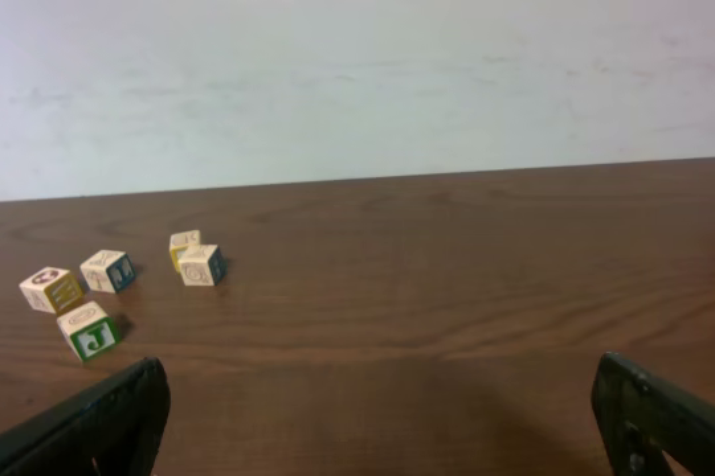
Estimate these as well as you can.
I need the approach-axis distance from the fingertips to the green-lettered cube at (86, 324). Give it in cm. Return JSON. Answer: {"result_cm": 19.8}
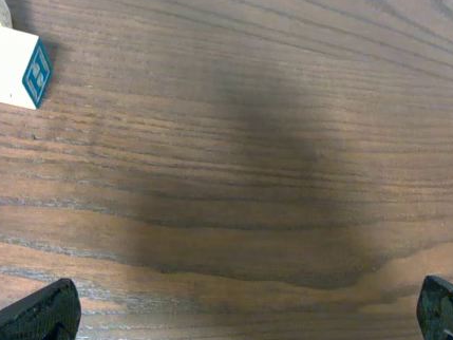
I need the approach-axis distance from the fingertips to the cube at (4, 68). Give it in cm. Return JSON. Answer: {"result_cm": 10.7}
